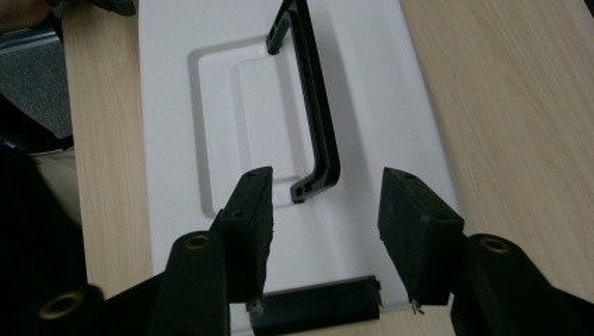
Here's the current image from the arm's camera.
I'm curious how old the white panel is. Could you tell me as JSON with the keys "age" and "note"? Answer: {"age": null, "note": "The photo can't show how old the white panel is."}
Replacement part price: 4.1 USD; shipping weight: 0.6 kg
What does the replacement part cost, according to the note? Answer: The replacement part costs 4.1 USD.
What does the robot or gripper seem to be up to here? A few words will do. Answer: Possibly reaching for a black handle
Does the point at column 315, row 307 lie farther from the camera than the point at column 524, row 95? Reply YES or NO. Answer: NO.
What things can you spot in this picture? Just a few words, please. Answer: White panel, black handle, black bar, wooden table, gripper fingers
